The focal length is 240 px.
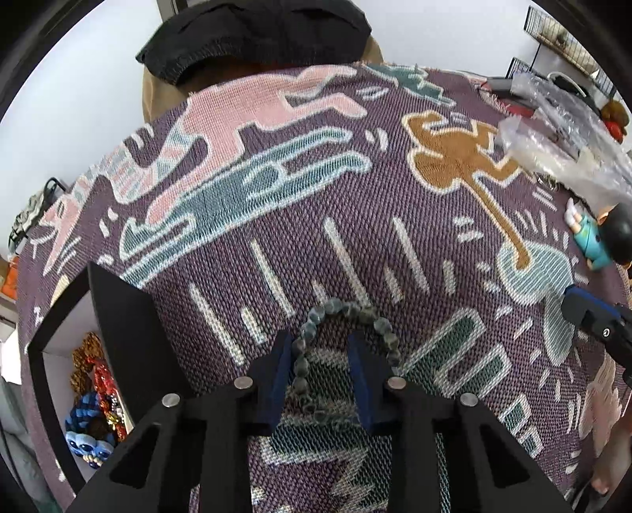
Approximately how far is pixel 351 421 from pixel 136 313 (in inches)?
5.12

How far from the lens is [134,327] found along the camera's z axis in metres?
0.10

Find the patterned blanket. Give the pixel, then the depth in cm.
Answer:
(276, 245), 14.9 cm

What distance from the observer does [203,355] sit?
12.4 cm

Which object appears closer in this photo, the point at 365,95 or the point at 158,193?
the point at 158,193

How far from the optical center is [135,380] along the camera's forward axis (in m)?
0.07

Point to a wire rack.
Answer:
(560, 35)

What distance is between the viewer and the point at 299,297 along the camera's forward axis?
0.447 feet

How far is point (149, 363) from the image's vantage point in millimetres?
90

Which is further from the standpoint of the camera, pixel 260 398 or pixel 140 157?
pixel 140 157

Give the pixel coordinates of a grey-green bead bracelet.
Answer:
(339, 310)

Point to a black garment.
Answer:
[257, 35]

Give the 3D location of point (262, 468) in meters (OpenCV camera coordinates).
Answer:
(-0.031, 0.107, 0.100)

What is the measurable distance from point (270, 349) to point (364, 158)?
0.16 meters

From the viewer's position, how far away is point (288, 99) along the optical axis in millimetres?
216

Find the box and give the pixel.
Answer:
(59, 315)

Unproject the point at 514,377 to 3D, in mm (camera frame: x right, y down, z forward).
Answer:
(131, 68, 111)

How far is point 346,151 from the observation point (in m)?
0.18

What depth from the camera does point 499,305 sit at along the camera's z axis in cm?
13.0

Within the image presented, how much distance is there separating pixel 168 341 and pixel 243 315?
0.05 metres

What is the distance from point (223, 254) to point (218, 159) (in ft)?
0.32

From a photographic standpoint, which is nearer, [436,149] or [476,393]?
[476,393]
